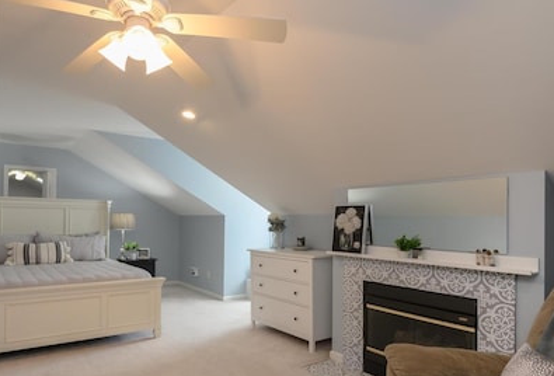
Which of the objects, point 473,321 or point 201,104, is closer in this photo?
point 473,321

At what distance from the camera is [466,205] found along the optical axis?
9.33 feet

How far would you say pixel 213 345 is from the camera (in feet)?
11.7

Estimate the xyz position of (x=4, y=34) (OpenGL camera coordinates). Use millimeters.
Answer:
(-1686, 952, -2185)

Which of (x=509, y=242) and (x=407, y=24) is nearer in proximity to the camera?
(x=407, y=24)

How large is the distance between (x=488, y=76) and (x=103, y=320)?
11.6ft

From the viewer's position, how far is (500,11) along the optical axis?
177 cm

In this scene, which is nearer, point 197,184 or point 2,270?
point 2,270

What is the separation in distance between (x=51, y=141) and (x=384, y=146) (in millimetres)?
4604

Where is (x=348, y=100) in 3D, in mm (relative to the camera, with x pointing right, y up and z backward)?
(424, 542, -2546)

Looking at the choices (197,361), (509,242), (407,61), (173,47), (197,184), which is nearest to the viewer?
(173,47)

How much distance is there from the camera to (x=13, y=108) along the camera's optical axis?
360 centimetres

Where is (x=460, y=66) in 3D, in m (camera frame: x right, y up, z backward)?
(0.87, 0.58, -2.07)

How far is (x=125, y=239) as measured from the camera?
611cm

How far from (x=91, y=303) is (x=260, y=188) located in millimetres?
2111

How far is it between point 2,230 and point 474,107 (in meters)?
5.61

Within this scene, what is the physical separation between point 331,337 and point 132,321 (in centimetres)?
201

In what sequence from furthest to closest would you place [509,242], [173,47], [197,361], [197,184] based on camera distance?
[197,184] > [197,361] > [509,242] > [173,47]

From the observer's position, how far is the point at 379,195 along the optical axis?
335 cm

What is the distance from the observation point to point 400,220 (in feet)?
10.6

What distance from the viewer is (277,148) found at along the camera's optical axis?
3.39m

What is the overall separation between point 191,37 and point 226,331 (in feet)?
9.89

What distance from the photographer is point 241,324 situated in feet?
14.3
